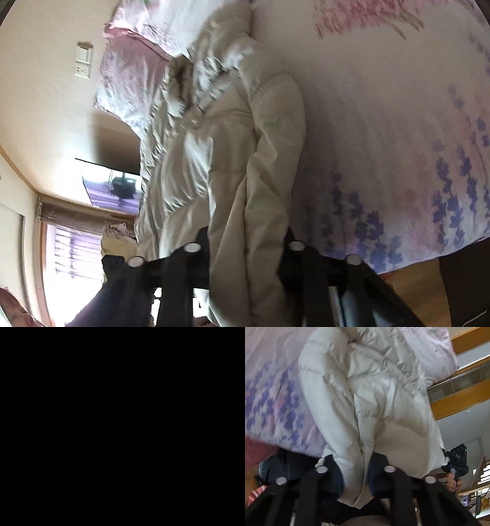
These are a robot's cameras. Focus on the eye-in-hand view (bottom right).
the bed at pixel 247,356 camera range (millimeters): 75
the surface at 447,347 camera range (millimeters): 512
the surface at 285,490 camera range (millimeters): 59
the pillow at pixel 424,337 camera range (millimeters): 482
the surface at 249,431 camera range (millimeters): 79
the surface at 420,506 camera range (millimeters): 61
